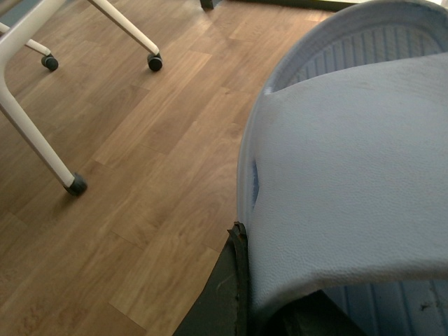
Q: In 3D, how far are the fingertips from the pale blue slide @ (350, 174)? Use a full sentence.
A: The separation between the fingertips and the pale blue slide @ (350, 174) measures 46 millimeters.
